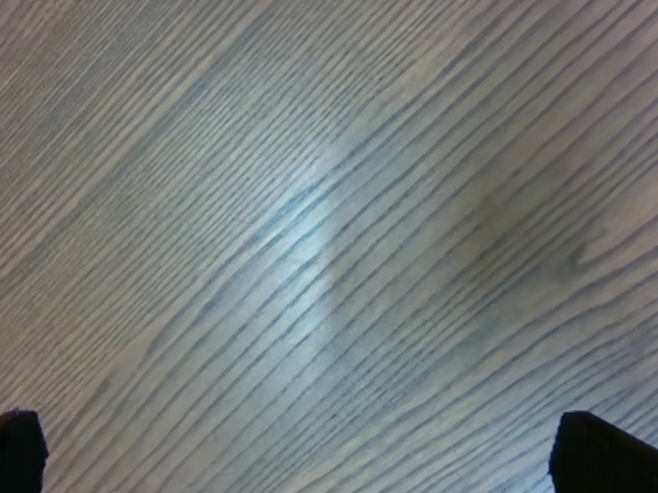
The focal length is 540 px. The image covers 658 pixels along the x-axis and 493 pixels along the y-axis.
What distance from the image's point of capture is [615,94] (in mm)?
267

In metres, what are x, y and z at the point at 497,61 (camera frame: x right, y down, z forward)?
(0.083, -0.092, 0.272)

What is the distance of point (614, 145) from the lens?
269mm

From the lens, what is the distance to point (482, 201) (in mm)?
279

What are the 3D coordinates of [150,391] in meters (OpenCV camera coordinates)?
(-0.107, 0.087, 0.313)

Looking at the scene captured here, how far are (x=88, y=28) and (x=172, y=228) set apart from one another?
0.408 feet

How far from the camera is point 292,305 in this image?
0.297 m

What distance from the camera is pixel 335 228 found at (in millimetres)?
290

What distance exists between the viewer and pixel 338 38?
11.01 inches

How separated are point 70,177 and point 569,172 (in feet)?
0.899

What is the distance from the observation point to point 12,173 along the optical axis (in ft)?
1.018

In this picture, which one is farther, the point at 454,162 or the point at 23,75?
the point at 23,75

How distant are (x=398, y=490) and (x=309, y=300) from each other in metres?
0.117

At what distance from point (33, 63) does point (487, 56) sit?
10.02 inches

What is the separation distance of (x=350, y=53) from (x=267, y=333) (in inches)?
6.21

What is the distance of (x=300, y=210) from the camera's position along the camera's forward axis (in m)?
0.291

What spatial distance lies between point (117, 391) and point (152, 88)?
181 mm

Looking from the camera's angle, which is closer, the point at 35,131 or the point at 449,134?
the point at 449,134

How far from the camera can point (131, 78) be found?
29.5 centimetres

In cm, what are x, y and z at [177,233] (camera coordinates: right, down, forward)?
(-8.7, -0.8, 30.1)
